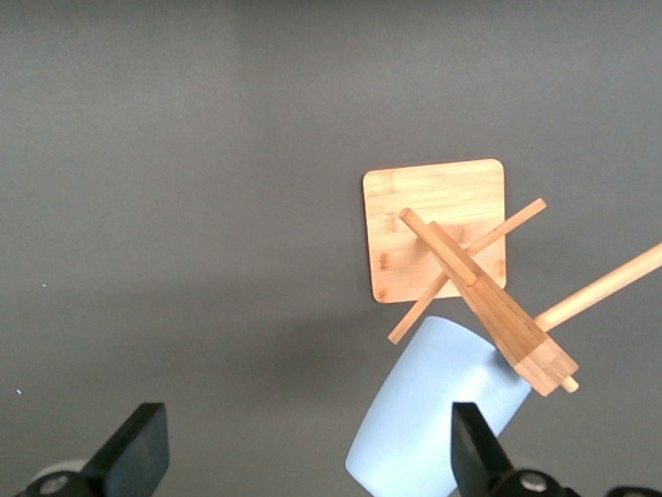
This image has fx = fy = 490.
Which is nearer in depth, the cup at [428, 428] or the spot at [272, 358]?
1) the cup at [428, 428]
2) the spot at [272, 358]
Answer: 1
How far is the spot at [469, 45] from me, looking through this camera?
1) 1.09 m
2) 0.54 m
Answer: 2
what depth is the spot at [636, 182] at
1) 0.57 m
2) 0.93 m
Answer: 1
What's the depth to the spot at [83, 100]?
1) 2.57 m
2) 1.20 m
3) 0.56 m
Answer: 3
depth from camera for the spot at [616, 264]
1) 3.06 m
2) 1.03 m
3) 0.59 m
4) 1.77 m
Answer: 3
